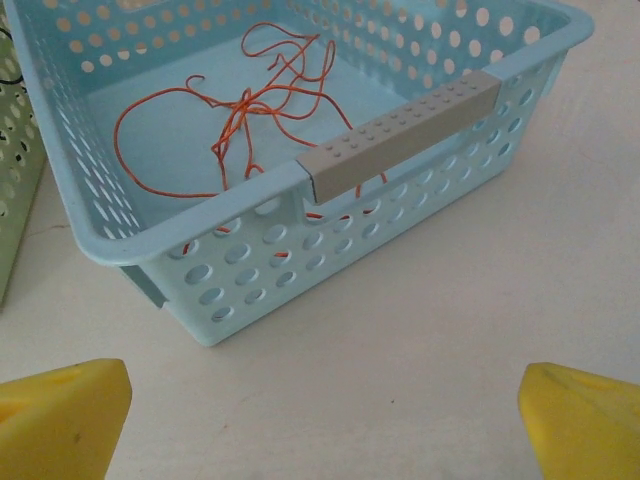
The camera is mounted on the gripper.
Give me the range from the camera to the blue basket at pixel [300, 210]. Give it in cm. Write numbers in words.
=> Thirteen centimetres
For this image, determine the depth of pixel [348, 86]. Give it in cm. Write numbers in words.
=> Twenty-eight centimetres
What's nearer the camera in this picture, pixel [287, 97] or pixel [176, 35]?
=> Pixel [287, 97]
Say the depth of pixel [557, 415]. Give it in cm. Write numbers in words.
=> Eight centimetres
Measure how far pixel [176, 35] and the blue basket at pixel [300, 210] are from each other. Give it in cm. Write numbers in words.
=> Twenty-seven centimetres
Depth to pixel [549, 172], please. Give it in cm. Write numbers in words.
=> Twenty-two centimetres
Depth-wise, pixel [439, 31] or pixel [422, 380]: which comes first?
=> Pixel [422, 380]
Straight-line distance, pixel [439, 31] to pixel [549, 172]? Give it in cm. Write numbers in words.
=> Ten centimetres
